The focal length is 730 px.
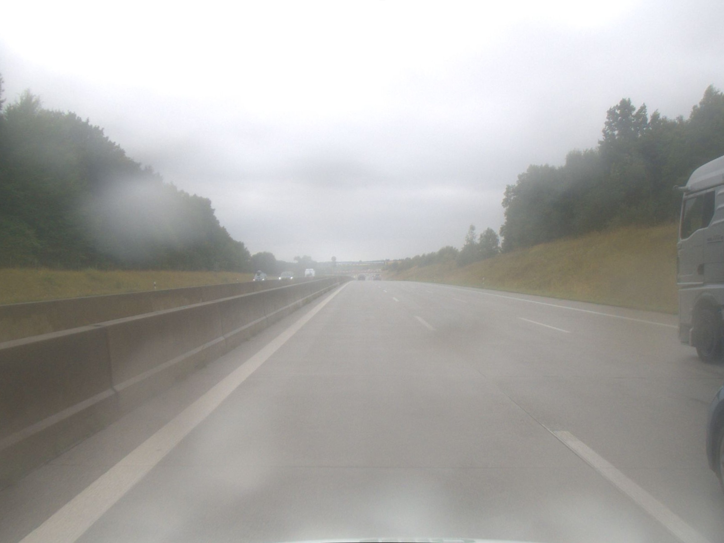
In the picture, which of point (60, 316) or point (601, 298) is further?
point (601, 298)

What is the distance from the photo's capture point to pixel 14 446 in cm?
533

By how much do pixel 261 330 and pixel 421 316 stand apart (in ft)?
26.3

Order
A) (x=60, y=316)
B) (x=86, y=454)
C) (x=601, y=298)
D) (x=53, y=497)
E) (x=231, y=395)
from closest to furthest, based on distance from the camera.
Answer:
1. (x=53, y=497)
2. (x=86, y=454)
3. (x=231, y=395)
4. (x=60, y=316)
5. (x=601, y=298)

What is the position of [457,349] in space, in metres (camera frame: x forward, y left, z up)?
(14.54, -1.91, -1.48)

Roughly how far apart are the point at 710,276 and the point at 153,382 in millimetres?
9541

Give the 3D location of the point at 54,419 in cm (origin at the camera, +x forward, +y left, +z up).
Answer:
(604, 251, -115)

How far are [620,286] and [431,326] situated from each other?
28587mm

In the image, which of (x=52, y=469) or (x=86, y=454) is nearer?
(x=52, y=469)

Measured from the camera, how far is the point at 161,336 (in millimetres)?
9813

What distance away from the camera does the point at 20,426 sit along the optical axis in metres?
5.57

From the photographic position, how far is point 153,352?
9.05m

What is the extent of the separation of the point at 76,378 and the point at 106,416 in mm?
463

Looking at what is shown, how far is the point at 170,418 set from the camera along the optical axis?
7346 millimetres

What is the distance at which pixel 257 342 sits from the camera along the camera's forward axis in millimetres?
14897

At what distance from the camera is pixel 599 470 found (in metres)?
5.74

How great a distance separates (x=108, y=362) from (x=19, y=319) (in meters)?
5.32

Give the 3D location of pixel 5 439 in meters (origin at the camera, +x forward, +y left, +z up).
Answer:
(5.33, 2.57, -1.15)

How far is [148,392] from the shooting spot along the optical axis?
8.49m

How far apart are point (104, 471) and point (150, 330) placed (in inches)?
134

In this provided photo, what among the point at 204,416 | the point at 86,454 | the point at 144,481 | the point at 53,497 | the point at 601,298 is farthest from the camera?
the point at 601,298

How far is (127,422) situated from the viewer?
7100 mm
